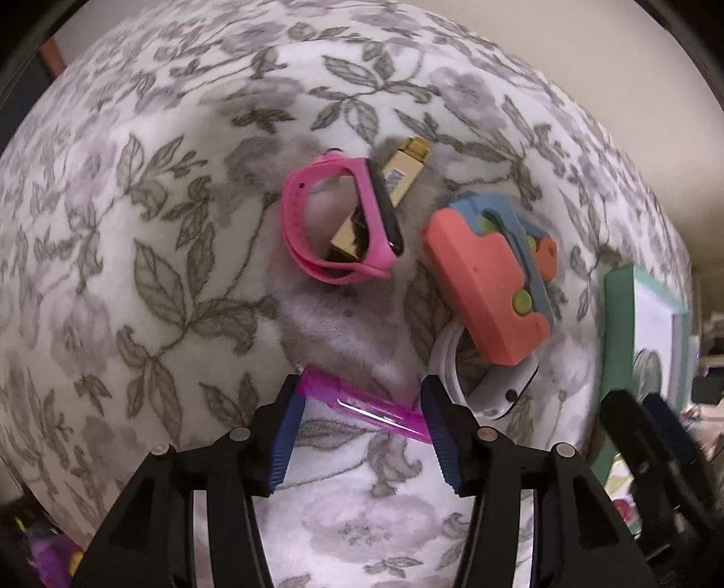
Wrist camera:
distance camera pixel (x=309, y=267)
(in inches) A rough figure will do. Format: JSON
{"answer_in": 4}
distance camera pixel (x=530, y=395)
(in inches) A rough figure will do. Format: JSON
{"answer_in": 5}
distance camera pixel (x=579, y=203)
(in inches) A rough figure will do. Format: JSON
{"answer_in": 7}
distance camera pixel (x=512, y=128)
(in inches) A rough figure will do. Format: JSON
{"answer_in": 6}
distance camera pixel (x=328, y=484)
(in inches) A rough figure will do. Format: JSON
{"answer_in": 5}
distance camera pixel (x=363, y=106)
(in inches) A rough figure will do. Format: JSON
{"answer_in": 6}
